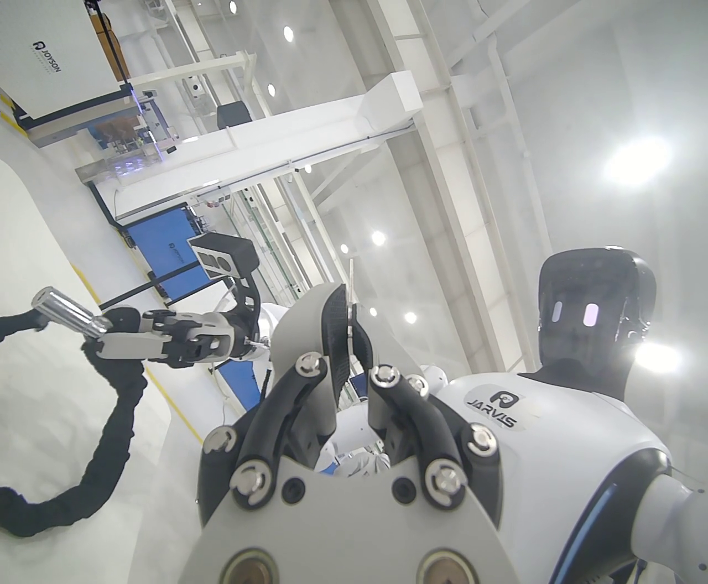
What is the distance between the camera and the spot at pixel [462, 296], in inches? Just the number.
202.0
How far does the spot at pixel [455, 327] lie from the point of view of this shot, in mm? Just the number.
5257
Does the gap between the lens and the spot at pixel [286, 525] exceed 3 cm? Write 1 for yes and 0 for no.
1
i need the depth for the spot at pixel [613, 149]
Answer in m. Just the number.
2.901
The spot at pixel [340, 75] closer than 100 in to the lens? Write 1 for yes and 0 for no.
0
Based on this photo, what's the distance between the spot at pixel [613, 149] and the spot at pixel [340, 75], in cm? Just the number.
417.7
